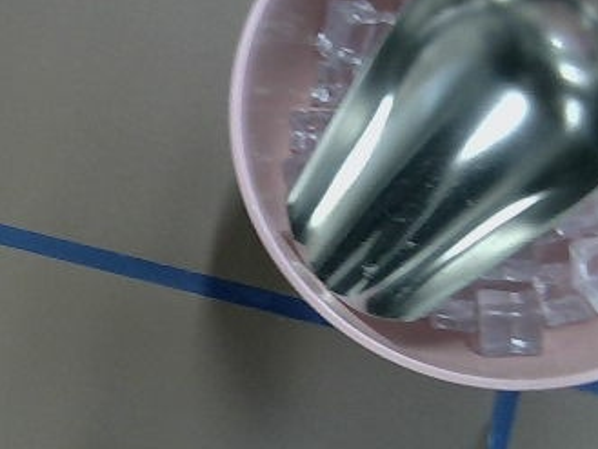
Q1. From the camera, how far is the spot at pixel column 469, row 180? Measure in inches.
A1. 13.2

Q2. What's the camera's distance to the spot at pixel column 464, row 206? Measure in inches.
A2. 13.3

Q3. Tell me how far into the scene the spot at pixel column 362, row 402 sits, measured from the camera. Measure in inches.
A3. 15.5

Q4. What is the distance between the spot at pixel column 464, row 206 and the spot at pixel column 444, row 411, measured point to point? Measure in inches.
A4. 4.3

Q5. How far is the spot at pixel column 48, row 393 from me, looking through this camera? Measure in inches.
A5. 15.4

Q6. So how far is the spot at pixel column 11, row 209 from the spot at pixel column 102, row 348? Measure in inches.
A6. 3.2

Q7. In three-dimensional space, how far apart are the spot at pixel column 362, row 402 and the spot at pixel column 469, row 180? Measure in inches.
A7. 4.8

